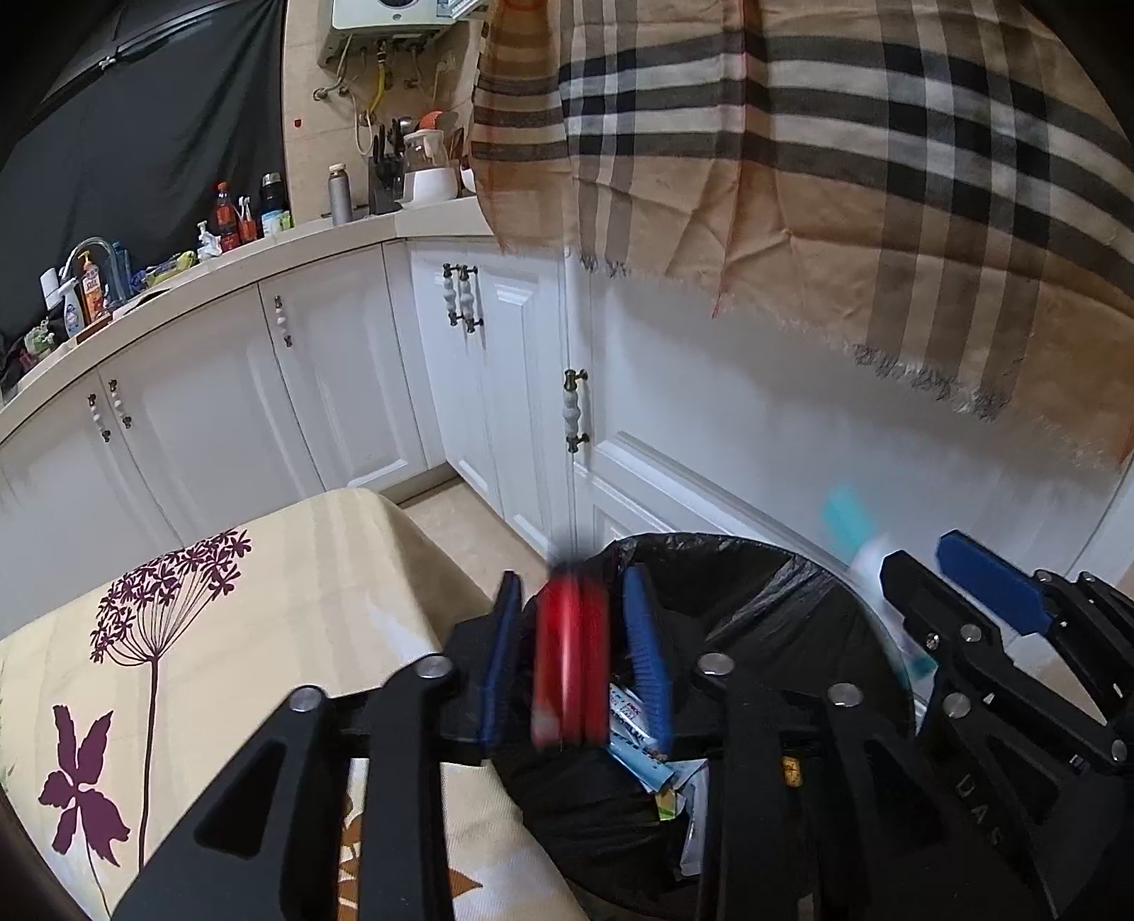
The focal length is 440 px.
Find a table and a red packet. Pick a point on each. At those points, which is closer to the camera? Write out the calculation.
Table: at (284, 567), depth: about 20.9 cm
Red packet: at (571, 667), depth: about 9.4 cm
Compare the depths: 9.4 < 20.9
Answer: red packet
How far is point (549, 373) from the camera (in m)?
0.596
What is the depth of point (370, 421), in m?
1.009
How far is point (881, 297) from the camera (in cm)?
18.8
